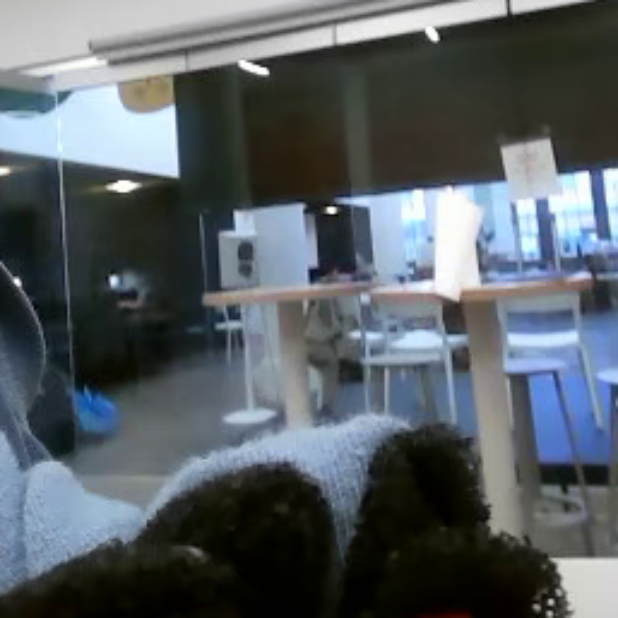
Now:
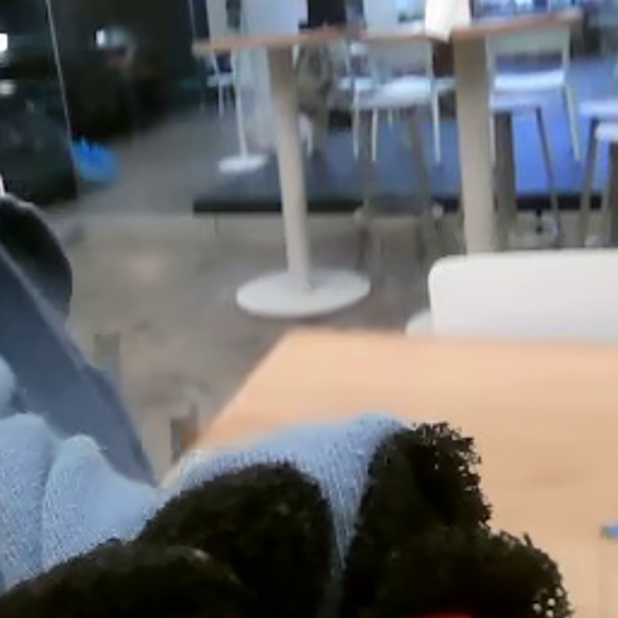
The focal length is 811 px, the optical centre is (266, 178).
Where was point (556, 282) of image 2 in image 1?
[594, 592]
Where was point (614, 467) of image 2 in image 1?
out of view
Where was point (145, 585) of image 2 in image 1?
on the gripper
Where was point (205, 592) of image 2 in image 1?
on the gripper
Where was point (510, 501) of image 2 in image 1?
out of view
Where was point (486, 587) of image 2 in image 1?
on the gripper
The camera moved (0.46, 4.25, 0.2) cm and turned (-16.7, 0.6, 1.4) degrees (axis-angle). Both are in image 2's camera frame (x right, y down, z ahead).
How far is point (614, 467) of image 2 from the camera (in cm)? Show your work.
Same point in image 1: out of view, so can't triangulate
Depth by eye ≈ 70.0 cm
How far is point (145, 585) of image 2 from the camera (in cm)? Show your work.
Same point in image 1: it moves with the camera, so can't triangulate
Depth by eye ≈ 7.9 cm
